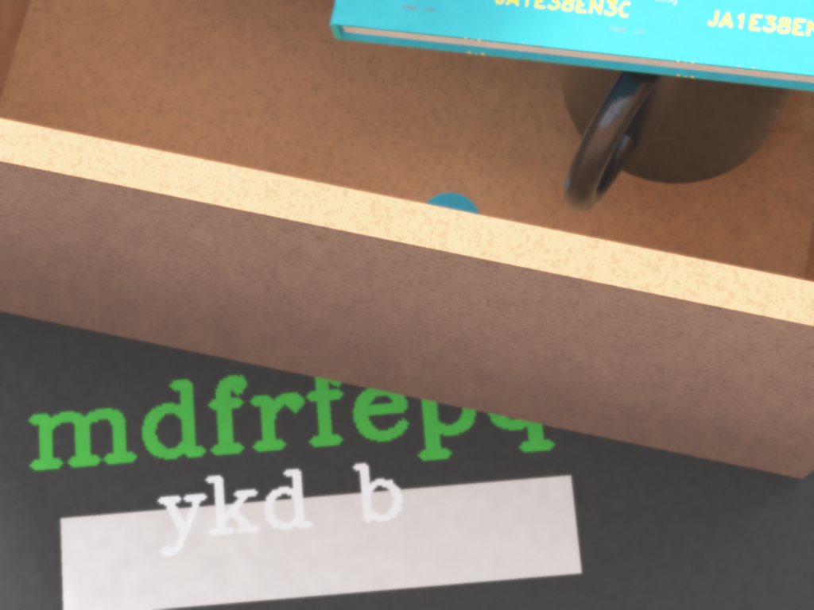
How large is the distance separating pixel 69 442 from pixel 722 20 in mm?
251

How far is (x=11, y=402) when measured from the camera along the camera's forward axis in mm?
569

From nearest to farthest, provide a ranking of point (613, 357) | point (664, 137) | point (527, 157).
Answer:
point (613, 357) → point (664, 137) → point (527, 157)

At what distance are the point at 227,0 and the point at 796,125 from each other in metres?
0.201

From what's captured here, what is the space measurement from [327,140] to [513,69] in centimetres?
6.9

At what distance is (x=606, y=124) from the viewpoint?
1.626 feet

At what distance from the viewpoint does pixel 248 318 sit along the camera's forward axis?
0.511 meters

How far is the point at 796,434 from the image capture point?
503mm

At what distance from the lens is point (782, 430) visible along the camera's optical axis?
502 millimetres

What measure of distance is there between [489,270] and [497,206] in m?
0.173

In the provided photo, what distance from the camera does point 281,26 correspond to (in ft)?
1.969

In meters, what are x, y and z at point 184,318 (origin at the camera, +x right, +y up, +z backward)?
(-0.068, -0.004, -0.529)

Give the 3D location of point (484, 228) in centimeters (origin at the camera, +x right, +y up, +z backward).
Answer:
(1.8, 1.8, -40.5)

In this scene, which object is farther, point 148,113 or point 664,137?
point 148,113

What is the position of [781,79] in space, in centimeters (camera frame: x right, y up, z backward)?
(10.2, 6.1, -46.8)

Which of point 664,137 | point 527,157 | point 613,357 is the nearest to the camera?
point 613,357

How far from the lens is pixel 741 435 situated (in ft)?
1.704

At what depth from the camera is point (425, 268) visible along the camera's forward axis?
420 millimetres

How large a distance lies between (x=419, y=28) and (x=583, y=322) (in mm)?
101

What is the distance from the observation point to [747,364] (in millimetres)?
441

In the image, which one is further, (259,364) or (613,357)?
(259,364)

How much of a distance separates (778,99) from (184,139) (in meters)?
0.199
